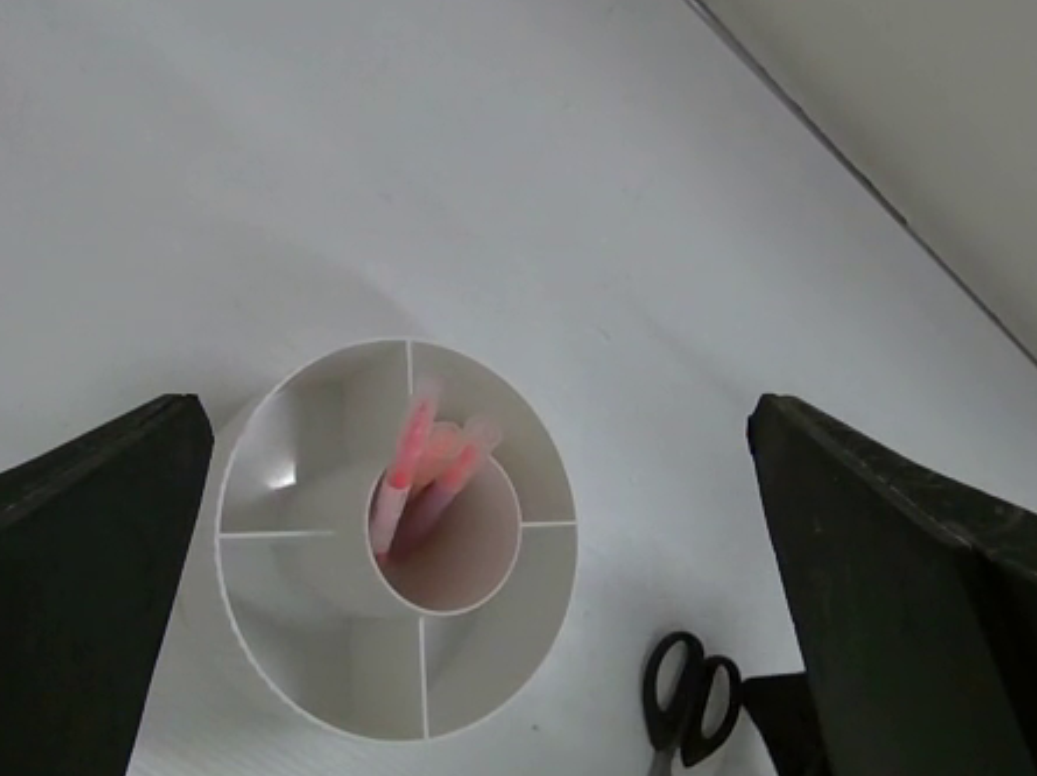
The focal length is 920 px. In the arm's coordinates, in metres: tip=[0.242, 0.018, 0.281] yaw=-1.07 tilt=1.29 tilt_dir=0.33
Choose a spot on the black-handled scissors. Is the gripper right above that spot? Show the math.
Black-handled scissors: pixel (681, 732)
Going straight down, the gripper lands at: (153, 554)
Error right in the picture: about 0.279 m
Error up in the picture: about -0.080 m
Picture right, in the arm's axes = (cos(yaw), sin(yaw)) = (cos(-1.07), sin(-1.07)) = (0.480, -0.877)
Picture up, in the arm's axes = (-sin(yaw), cos(yaw)) = (0.877, 0.480)
Move = error right * picture right + error up * picture up = 0.279 * (0.480, -0.877) + (-0.080) * (0.877, 0.480) = (0.064, -0.283) m
Target = tip + move = (0.242, 0.018) + (0.064, -0.283) = (0.306, -0.265) m
Length of the move = sqrt(0.064^2 + (-0.283)^2) = 0.290 m
Lined up (within 0.02 m)? 0.290 >= 0.02, so no
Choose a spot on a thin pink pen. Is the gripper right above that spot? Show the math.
Thin pink pen: pixel (478, 439)
Going straight down, the gripper lands at: (153, 554)
Error right in the picture: about 0.081 m
Error up in the picture: about 0.033 m
Picture right, in the arm's axes = (cos(yaw), sin(yaw)) = (cos(-1.07), sin(-1.07)) = (0.480, -0.877)
Picture up, in the arm's axes = (-sin(yaw), cos(yaw)) = (0.877, 0.480)
Move = error right * picture right + error up * picture up = 0.081 * (0.480, -0.877) + 0.033 * (0.877, 0.480) = (0.068, -0.055) m
Target = tip + move = (0.242, 0.018) + (0.068, -0.055) = (0.310, -0.037) m
Length of the move = sqrt(0.068^2 + (-0.055)^2) = 0.087 m
Lined up (within 0.02 m)? 0.087 >= 0.02, so no
